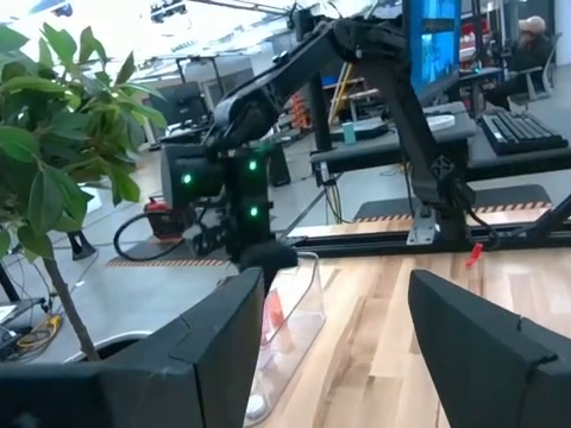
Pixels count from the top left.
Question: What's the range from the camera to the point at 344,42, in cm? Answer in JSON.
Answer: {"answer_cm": 51.5}

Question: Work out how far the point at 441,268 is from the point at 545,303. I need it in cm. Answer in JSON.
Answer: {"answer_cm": 17.7}

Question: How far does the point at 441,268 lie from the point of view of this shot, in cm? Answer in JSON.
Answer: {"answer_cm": 66.0}

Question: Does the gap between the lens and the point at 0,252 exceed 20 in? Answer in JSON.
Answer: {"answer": false}

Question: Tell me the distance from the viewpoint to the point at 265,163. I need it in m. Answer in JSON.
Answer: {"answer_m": 0.501}

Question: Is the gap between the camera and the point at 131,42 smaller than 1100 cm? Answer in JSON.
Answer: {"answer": true}

